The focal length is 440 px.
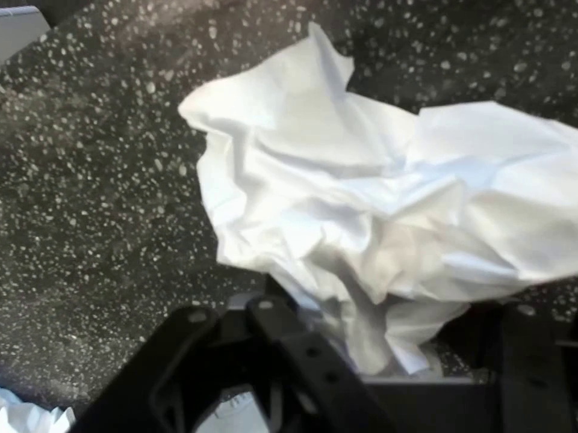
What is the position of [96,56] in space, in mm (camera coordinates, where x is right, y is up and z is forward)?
(-68, 57, 155)

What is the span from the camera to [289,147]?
0.440 feet

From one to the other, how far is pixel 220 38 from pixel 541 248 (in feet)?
0.367

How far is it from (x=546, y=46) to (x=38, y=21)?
115.8 cm

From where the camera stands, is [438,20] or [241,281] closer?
[438,20]

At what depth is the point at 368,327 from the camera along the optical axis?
13.4 cm

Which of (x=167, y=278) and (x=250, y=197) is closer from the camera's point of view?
(x=250, y=197)

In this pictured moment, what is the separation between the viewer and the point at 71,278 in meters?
0.212

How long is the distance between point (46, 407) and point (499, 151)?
29.3cm

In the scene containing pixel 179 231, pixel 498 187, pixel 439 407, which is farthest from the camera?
pixel 179 231

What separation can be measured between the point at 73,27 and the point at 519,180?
5.90 inches

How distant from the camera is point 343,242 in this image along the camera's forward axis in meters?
0.127

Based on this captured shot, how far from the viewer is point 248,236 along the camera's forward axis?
5.39 inches

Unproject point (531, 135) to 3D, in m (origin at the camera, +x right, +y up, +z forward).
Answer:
(0.062, 0.021, 0.116)

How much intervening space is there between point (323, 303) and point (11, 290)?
183 mm

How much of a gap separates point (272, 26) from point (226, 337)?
94mm

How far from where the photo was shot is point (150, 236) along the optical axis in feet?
0.617

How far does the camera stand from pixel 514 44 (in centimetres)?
12.5

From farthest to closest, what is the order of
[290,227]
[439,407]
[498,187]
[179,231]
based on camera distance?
[179,231], [290,227], [498,187], [439,407]

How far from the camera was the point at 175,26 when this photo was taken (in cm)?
14.4

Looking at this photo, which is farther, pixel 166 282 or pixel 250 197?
pixel 166 282

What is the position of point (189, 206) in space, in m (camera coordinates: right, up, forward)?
(-0.040, 0.004, 0.176)

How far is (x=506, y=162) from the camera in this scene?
0.116 meters
